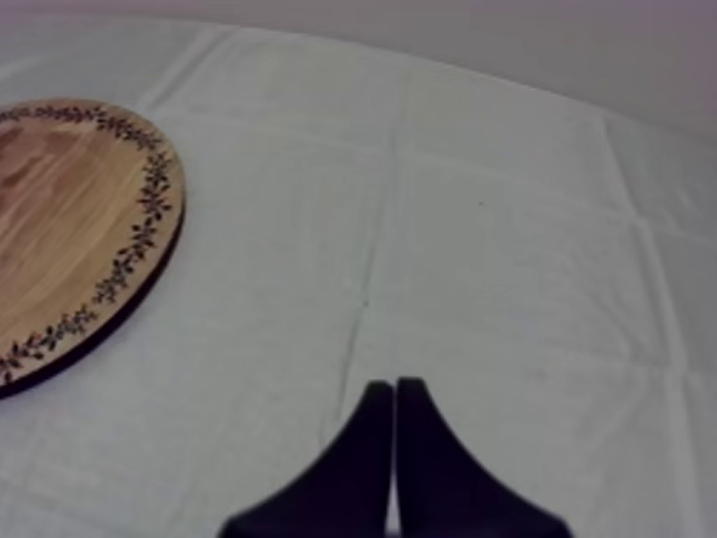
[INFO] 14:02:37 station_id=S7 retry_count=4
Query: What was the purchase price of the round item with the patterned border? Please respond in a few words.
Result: The photo cannot show that.
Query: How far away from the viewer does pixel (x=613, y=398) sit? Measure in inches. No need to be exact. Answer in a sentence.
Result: The depth is 13 inches.
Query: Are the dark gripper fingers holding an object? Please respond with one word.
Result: No
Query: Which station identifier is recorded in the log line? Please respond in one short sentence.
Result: The recorded station identifier is S7.
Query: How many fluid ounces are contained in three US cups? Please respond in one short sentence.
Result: Three US cups contain 24 US fluid ounces.
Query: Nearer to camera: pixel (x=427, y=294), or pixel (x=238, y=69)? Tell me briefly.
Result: Pixel (x=427, y=294).
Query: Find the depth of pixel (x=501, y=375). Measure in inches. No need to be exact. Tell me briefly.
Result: Roughly 13 inches.
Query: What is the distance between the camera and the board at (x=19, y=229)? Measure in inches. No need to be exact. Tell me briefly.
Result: 13 inches, roughly.
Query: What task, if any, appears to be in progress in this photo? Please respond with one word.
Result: None
